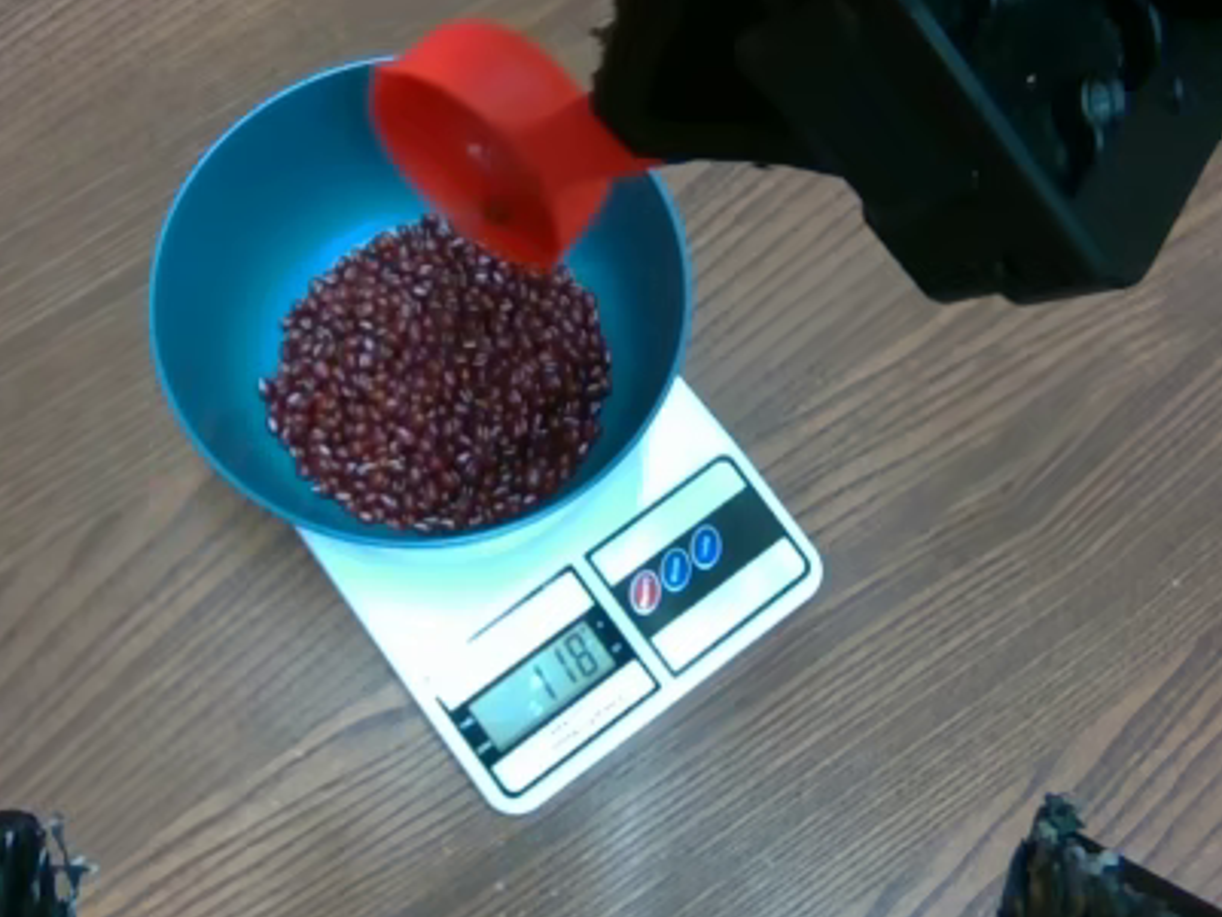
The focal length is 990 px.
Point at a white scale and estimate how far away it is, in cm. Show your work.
Position in the image: (556, 626)
Endpoints: (405, 681), (739, 451)
Size in pixels = √((739 − 405)² + (681 − 451)²) = 406 px
Real size ≈ 15.0 cm
Distance from the camera = focal length × real size ÷ size in pixels = 990 × 15.0 ÷ 406 = 36.6 cm
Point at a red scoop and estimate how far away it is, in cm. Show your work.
Position in the image: (501, 147)
Endpoints: (411, 49), (587, 226)
Size in pixels = √((587 − 411)² + (226 − 49)²) = 250 px
Real size ≈ 5.8 cm
Distance from the camera = focal length × real size ÷ size in pixels = 990 × 5.8 ÷ 250 = 23.0 cm
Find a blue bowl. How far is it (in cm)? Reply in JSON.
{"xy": [291, 193], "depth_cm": 34.6}
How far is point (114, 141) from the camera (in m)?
0.434
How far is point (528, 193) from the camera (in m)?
0.236
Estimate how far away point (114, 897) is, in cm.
35.2
